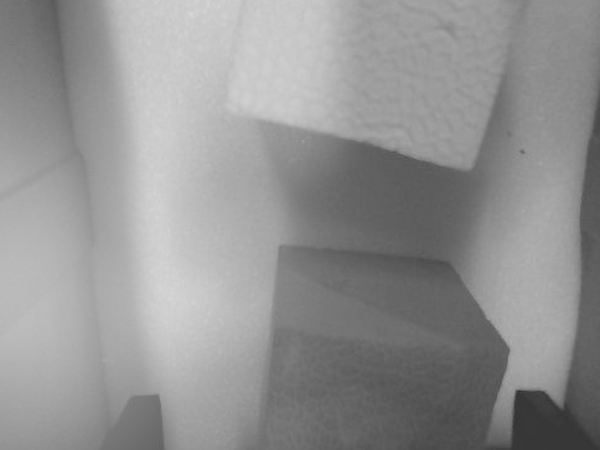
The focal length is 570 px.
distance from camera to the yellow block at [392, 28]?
4.7 inches
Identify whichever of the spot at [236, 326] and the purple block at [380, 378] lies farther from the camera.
the spot at [236, 326]
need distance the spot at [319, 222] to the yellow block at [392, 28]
3.5 inches
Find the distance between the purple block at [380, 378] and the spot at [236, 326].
2.9 inches
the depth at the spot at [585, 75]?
7.2 inches
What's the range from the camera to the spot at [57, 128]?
6.9 inches
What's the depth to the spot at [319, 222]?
7.8 inches
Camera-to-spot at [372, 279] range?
7.1 inches
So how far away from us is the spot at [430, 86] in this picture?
4.8 inches
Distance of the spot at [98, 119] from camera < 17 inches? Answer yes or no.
yes
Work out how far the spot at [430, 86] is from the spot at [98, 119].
4.4 inches
